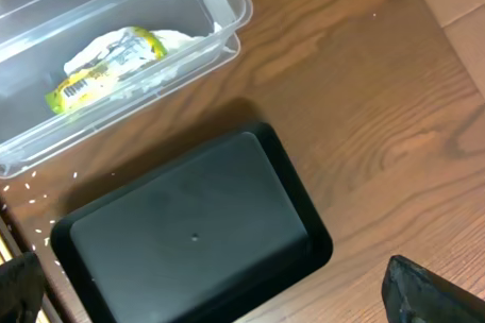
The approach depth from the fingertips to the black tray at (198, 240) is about 259 mm.
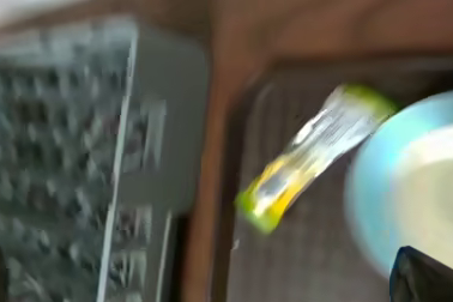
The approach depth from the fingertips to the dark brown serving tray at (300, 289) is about 169 mm.
